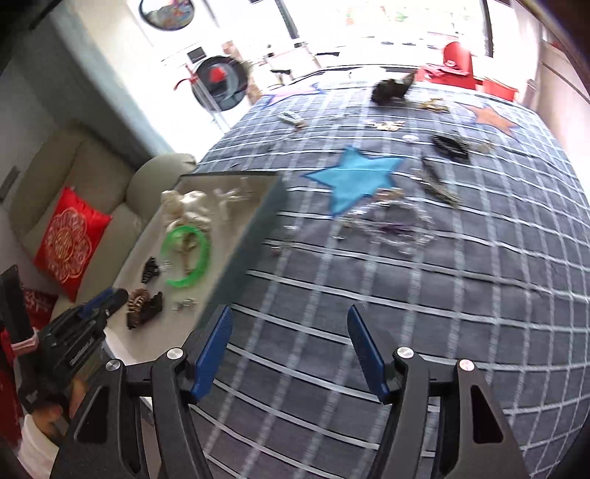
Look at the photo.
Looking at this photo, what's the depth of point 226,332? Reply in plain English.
Roughly 0.11 metres.
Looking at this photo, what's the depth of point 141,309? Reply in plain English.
Roughly 0.24 metres.
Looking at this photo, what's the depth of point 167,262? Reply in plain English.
Roughly 0.27 metres.
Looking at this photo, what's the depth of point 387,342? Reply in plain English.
Roughly 0.08 metres.
